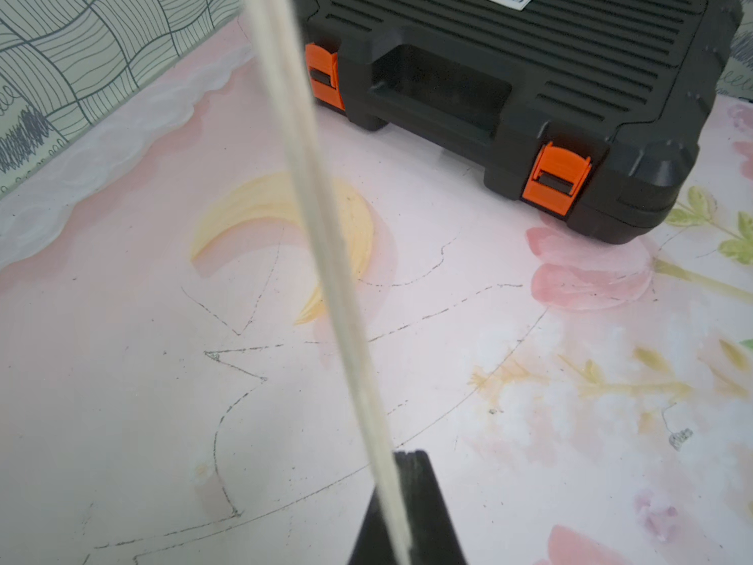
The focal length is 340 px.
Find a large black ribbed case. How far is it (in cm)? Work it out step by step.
Pixel: (589, 75)
Endpoints: (344, 113), (708, 113)
Size in pixels = 708 - 344 = 364 px
Actual size ≈ 29.1 cm
Distance from the camera = focal length · actual size / size in pixels = 340 · 29.1 / 364 = 27.2 cm
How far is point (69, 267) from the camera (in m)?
0.276
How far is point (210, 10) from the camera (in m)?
0.459
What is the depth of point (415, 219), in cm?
29.2
